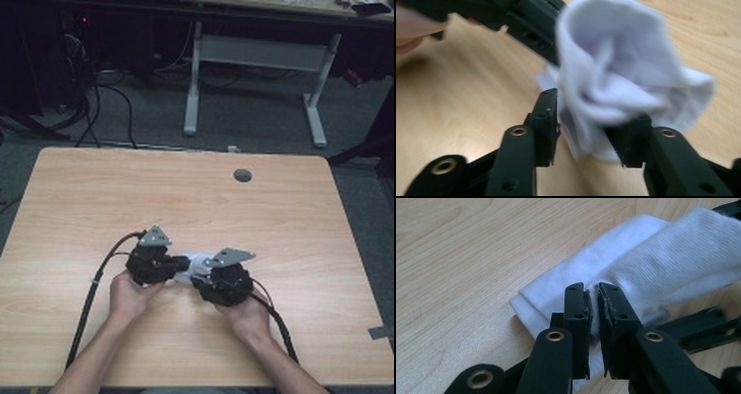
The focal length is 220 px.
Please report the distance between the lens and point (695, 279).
4.3 inches
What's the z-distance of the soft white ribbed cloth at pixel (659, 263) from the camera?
4.3 inches
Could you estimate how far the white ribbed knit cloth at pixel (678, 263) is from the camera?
4.2 inches
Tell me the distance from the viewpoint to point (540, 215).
7.8 inches
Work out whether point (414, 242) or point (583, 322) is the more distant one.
point (414, 242)
